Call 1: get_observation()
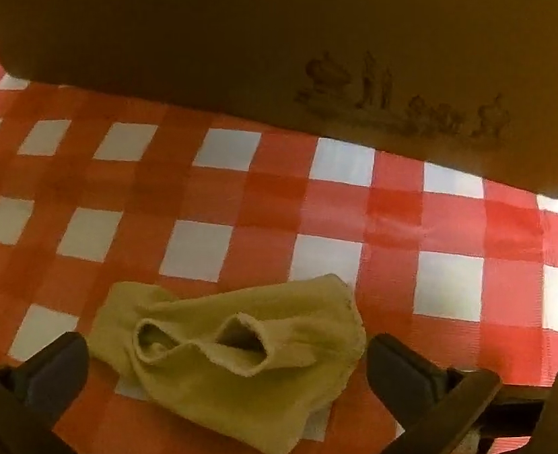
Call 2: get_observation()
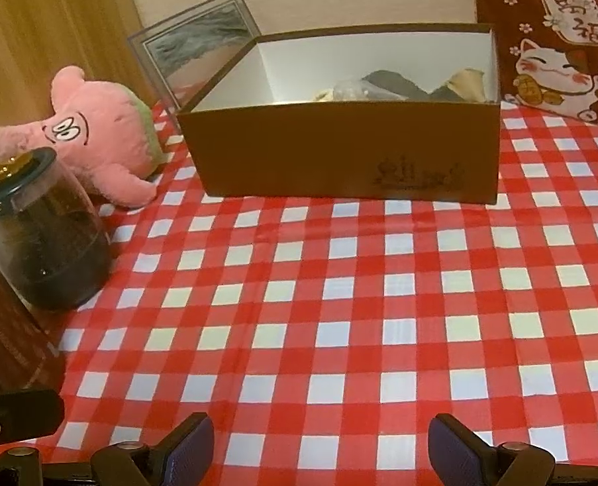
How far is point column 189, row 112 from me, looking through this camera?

54.5cm

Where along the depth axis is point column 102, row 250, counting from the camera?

51.1cm

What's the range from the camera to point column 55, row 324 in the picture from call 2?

48.9cm

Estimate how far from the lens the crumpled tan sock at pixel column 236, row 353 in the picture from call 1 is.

15.7cm

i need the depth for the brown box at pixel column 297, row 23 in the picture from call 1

18.1cm

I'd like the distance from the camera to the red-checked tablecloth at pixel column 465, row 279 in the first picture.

19.0cm

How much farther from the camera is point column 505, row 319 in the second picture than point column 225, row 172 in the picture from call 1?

14.5cm

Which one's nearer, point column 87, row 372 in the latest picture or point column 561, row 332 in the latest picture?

point column 561, row 332 in the latest picture

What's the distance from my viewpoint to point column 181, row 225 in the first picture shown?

21.8cm

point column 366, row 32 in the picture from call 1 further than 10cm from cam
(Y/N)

Y

